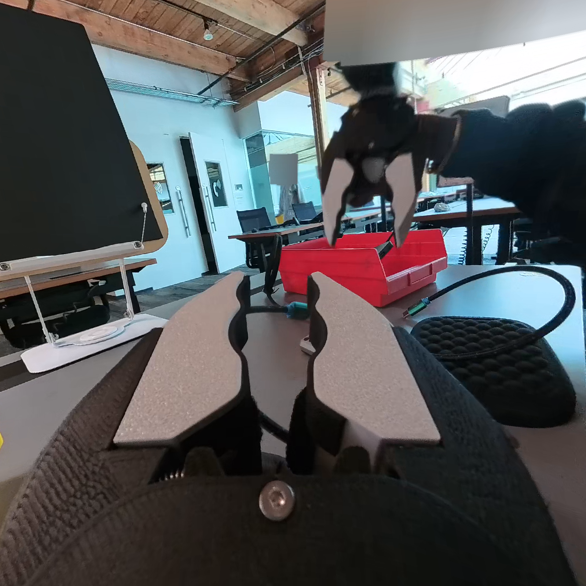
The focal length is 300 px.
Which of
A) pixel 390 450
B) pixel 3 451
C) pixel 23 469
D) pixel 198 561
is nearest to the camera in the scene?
pixel 198 561

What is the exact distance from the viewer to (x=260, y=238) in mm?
2832

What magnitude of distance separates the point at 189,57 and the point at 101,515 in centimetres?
565.1

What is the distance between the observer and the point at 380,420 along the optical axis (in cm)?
6.6

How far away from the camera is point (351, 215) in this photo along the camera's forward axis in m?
3.579

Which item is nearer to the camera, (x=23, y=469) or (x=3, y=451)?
(x=23, y=469)

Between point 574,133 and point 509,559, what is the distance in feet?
1.345

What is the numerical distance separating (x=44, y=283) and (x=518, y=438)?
180.2 cm

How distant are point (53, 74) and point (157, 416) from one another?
0.724 meters

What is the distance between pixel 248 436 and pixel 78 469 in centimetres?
19.4

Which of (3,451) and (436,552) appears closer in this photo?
(436,552)

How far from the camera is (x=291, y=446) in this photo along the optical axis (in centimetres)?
22.1

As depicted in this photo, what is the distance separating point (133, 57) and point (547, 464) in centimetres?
574.7

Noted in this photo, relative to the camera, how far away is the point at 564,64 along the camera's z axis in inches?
175.72

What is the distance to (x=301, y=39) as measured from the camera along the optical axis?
426.8 cm

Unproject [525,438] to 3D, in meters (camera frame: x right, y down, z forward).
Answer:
(0.160, 0.101, 0.212)

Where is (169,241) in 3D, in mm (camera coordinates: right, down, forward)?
(-2098, -853, 4863)

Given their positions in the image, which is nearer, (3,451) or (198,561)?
(198,561)

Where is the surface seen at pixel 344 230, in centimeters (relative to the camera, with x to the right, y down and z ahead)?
(59.3, -73.6, 353.9)

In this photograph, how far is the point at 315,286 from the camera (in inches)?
4.52

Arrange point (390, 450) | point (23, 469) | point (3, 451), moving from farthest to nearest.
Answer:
point (3, 451)
point (23, 469)
point (390, 450)

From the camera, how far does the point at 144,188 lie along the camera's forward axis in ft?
1.892

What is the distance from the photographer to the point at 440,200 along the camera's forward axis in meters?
2.838
